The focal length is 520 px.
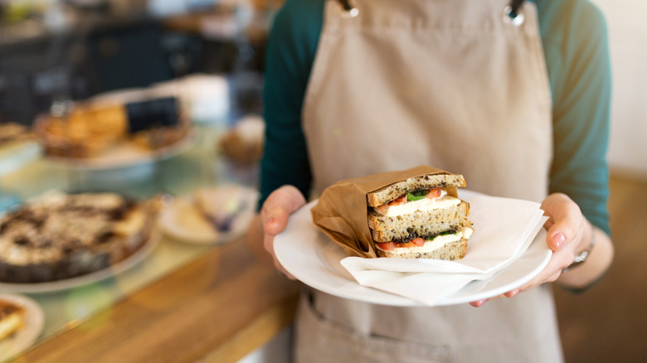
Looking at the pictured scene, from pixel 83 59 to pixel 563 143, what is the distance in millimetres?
3198

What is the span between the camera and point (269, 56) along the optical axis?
1188 millimetres

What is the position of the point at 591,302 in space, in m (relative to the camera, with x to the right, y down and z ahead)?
(1.29, 0.58, 2.52)

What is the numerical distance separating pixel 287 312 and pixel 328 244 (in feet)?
1.63

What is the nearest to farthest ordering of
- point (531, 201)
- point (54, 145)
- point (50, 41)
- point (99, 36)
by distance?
point (531, 201)
point (54, 145)
point (50, 41)
point (99, 36)

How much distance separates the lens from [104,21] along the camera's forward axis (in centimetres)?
428

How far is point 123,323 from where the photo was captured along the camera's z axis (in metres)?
1.12

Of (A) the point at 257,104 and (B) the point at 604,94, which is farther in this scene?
(A) the point at 257,104

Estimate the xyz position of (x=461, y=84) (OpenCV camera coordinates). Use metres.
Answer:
(0.27, -0.19, 1.01)

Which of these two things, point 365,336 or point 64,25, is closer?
point 365,336

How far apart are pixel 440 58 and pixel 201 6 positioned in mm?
3055

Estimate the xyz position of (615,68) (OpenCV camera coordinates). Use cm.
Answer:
(60, -23, 108)

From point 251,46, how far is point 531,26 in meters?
1.78

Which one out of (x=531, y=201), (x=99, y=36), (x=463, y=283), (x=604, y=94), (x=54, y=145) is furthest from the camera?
(x=99, y=36)

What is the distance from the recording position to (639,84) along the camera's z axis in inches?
71.4

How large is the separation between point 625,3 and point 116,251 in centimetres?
142

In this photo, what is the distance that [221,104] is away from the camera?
6.75 feet

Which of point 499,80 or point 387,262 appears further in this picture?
point 499,80

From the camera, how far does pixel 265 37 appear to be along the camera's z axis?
2.70 meters

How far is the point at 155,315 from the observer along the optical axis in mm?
1156

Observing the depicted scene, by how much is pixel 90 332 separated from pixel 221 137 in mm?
966

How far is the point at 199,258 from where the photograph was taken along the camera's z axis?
4.50 feet

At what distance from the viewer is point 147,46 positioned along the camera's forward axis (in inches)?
184
